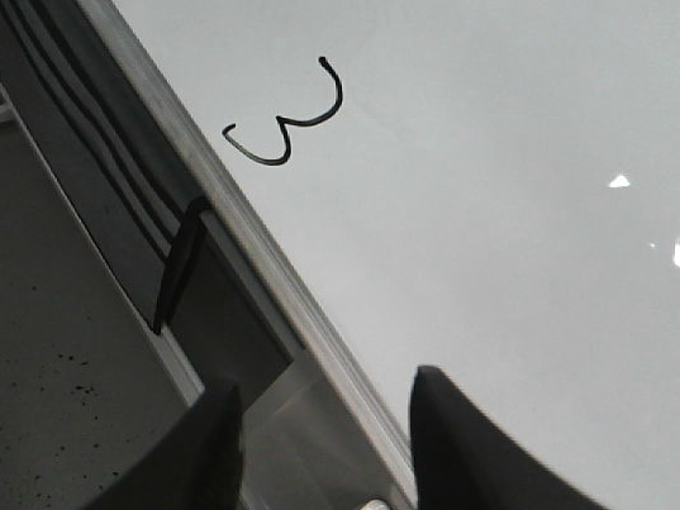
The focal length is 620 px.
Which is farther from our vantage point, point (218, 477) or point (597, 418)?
point (597, 418)

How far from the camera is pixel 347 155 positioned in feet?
1.062

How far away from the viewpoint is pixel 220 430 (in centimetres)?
9.1

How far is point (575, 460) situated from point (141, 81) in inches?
12.33

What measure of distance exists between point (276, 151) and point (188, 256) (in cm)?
22.8

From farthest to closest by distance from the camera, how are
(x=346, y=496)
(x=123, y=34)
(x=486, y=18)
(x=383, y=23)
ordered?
(x=346, y=496)
(x=123, y=34)
(x=383, y=23)
(x=486, y=18)

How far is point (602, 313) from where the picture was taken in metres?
0.276

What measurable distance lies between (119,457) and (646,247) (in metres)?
0.974

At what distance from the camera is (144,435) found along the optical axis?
106.2 cm

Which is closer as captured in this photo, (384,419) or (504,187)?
(504,187)

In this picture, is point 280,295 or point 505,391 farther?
point 280,295

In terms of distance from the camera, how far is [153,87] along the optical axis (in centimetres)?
37.1

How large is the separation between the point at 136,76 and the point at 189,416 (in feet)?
1.068

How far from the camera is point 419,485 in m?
0.110

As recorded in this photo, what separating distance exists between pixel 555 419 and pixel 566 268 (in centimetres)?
7.0

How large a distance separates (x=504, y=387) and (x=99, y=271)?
101.6 cm

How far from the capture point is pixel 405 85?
30.7cm

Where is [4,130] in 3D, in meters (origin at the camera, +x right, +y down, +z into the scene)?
(-0.650, -0.240, 1.198)

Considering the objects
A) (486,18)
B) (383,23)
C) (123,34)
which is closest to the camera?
(486,18)

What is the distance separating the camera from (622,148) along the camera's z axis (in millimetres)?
267

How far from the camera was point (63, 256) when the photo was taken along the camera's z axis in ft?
3.777

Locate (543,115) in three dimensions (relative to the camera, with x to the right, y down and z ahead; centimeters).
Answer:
(9.1, -6.2, 28.0)

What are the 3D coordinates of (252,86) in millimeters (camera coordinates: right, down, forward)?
(-49, -94, 344)
